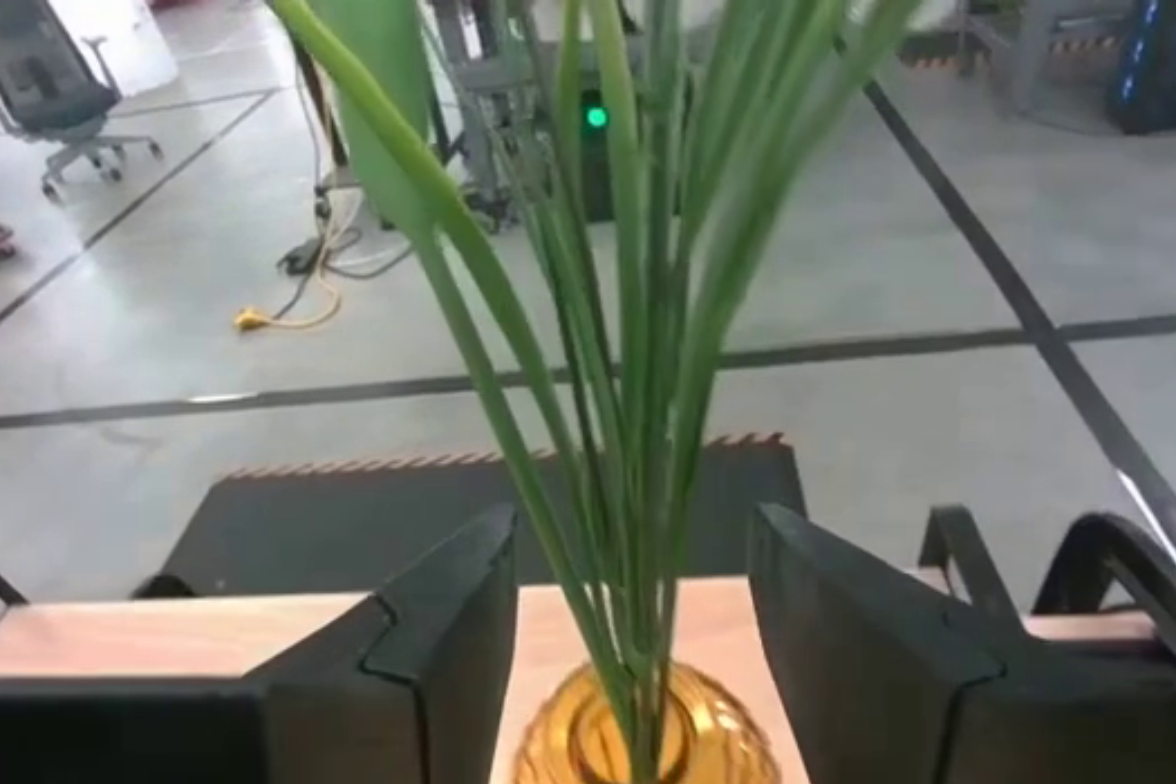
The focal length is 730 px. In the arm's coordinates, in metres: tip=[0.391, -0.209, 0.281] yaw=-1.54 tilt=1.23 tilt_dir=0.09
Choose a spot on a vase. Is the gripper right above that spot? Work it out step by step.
Vase: pixel (572, 758)
Going straight down, the gripper lands at: (656, 658)
Offset right in the image: about -0.021 m
Offset up in the image: about 0.000 m
Image right, in the arm's axes = (cos(yaw), sin(yaw)) = (cos(-1.54), sin(-1.54)) = (0.031, -1.000)
Image up, in the arm's axes = (-sin(yaw), cos(yaw)) = (1.000, 0.031)
Move = offset right * image right + offset up * image up = -0.021 * (0.031, -1.000) + 0.000 * (1.000, 0.031) = (-0.001, 0.021) m
Target = tip + move = (0.391, -0.209) + (-0.001, 0.021) = (0.390, -0.188) m
Distance to move = sqrt((-0.001)^2 + 0.021^2) = 0.021 m
Lined up (within 0.02 m)? 0.021 >= 0.02, so no
